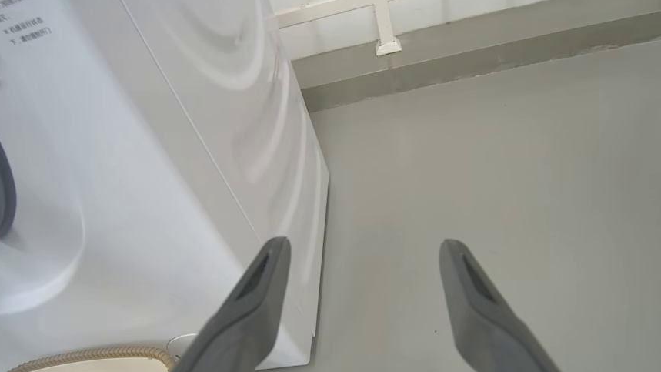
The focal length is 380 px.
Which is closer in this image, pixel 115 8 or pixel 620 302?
pixel 115 8

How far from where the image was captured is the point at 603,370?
0.390 m

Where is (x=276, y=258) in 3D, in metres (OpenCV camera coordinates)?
(-0.013, 0.018, 0.096)

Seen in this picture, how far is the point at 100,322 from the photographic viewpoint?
428 mm

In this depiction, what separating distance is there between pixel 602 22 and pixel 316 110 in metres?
0.729

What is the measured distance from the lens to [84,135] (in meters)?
0.268

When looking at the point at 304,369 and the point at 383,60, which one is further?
the point at 383,60

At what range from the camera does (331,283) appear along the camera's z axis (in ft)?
1.945

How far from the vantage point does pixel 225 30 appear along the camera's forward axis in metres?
0.403

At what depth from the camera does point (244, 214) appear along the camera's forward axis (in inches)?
14.95

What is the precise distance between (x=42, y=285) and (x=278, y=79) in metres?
0.375

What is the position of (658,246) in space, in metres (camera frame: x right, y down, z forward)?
(0.434, 0.080, 0.475)

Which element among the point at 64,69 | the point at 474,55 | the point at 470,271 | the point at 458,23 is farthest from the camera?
the point at 458,23

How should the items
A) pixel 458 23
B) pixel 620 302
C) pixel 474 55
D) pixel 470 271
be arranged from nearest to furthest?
pixel 470 271 → pixel 620 302 → pixel 474 55 → pixel 458 23

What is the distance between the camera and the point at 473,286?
8.6 centimetres

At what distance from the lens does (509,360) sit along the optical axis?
68mm

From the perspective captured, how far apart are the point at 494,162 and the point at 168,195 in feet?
1.923

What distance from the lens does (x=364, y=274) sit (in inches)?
23.20

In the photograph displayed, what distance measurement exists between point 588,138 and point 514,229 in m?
0.266

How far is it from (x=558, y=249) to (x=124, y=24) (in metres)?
0.561

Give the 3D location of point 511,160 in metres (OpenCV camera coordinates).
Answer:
(0.331, -0.047, 0.685)

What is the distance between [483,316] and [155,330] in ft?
1.463
